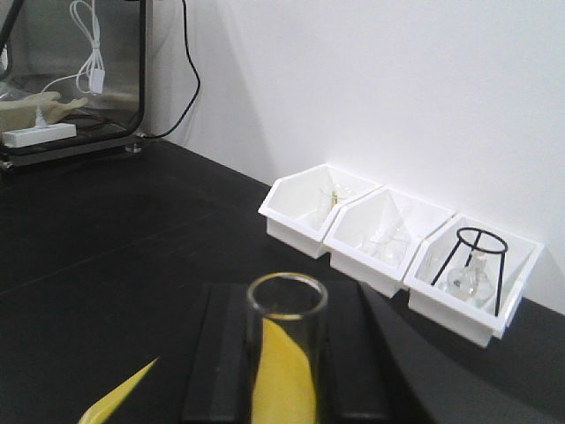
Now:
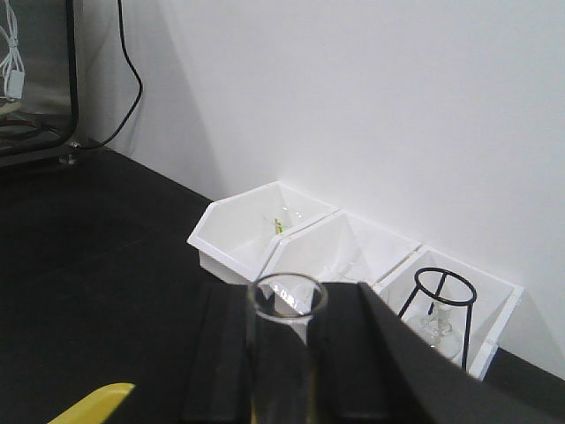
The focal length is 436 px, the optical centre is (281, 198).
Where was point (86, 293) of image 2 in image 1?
[182, 251]
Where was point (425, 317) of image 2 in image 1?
[464, 268]
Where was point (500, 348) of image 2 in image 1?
[523, 296]
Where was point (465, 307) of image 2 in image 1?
[499, 256]
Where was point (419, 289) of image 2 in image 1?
[461, 242]
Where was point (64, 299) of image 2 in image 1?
[166, 255]
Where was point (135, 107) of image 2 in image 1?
[194, 101]
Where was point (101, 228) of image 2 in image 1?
[178, 203]
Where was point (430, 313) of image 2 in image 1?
[467, 265]
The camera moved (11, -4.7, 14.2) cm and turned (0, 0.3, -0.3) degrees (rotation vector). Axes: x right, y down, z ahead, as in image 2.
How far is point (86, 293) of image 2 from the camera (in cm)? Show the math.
In image 1: (182, 251)
Lens distortion: small
With the camera's turn undone = (182, 251) rotated by (0, -0.3, 0.3) degrees = (179, 251)
Disparity in x = 179 - 86 = 93 px
Pixels from centre = 179 - 281 = -102 px
Depth = (focal length * move right - pixels from centre * move ahead) / disparity = (436 * 11 - (-102) * 14.2) / 93 = (4796 - (-1448.4)) / 93 = 6244.4 / 93 = 67.1 cm
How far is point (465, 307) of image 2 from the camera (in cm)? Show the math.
In image 1: (499, 256)
Lens distortion: small
With the camera's turn undone = (499, 256) rotated by (0, -0.3, 0.3) degrees = (496, 257)
Disparity in y = 257 - 307 = -50 px
Pixels from centre = 257 - 198 = 59 px
Depth = (focal length * move down - pixels from centre * move ahead) / disparity = (436 * (-4.7) - 59 * 14.2) / (-50) = (-2049.2 - 837.8) / (-50) = -2887 / (-50) = 57.7 cm
